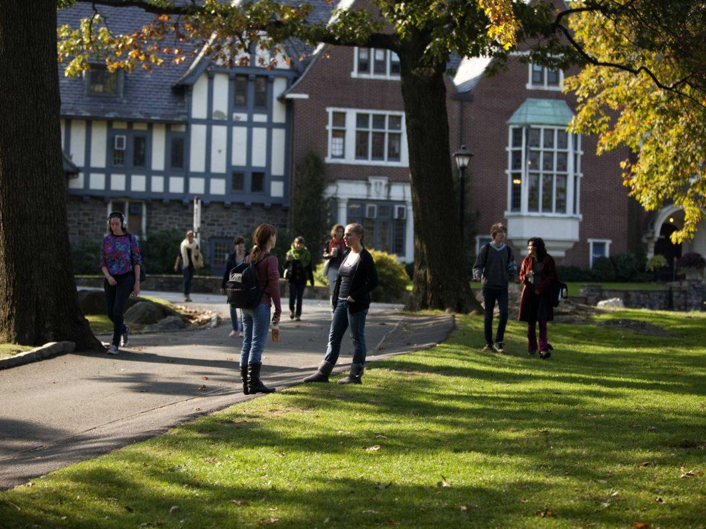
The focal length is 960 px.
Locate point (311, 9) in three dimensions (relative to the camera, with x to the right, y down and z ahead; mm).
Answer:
(-894, -5470, 20604)

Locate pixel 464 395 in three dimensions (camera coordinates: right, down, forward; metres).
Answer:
(1.14, 1.35, 9.86)

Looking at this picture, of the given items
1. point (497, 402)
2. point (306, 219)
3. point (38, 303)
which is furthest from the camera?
point (306, 219)

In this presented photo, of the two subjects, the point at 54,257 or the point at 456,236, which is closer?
the point at 54,257

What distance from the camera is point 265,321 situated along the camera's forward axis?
969cm

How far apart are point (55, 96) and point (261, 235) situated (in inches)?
196

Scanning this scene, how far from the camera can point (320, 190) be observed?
36.5 m

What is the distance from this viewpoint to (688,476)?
20.5 feet

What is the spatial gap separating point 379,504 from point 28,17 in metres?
9.39

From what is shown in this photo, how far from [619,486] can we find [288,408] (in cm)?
344

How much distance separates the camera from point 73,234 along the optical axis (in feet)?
121

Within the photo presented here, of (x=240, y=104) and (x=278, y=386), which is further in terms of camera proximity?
(x=240, y=104)

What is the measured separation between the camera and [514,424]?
27.0ft

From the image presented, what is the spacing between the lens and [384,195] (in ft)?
123

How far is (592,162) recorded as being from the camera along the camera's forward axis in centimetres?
3918

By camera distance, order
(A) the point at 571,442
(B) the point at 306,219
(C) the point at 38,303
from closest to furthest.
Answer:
(A) the point at 571,442 < (C) the point at 38,303 < (B) the point at 306,219

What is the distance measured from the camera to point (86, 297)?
63.6 ft

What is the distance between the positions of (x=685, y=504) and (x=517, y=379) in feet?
18.8

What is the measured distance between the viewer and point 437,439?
7551mm

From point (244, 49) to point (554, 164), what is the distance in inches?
812

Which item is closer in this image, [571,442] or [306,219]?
[571,442]

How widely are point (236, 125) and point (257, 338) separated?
2877 centimetres

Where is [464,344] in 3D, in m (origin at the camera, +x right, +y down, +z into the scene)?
(1.70, 1.23, 14.71)
